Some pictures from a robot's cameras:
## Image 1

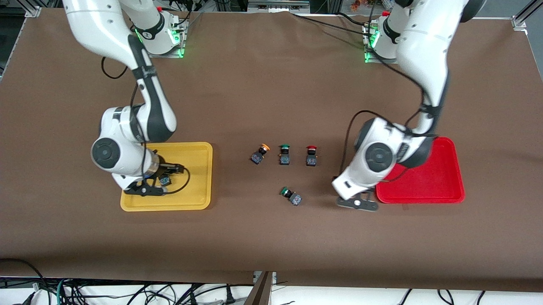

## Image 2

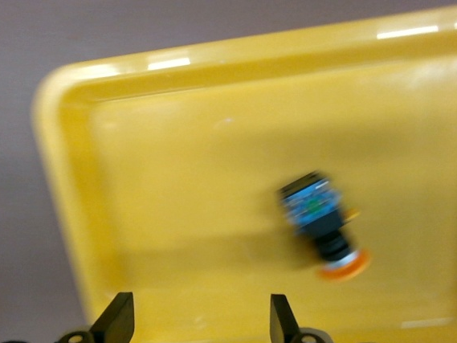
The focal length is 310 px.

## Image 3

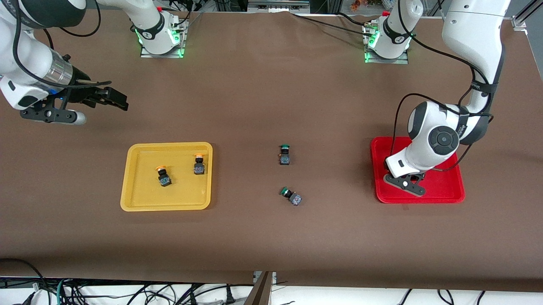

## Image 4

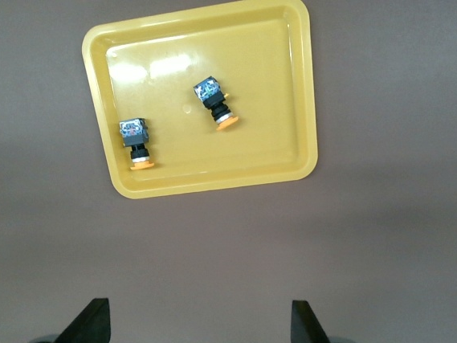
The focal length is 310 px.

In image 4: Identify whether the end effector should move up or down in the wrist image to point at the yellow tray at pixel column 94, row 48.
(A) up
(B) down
A

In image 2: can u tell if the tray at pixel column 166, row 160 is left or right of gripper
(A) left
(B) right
A

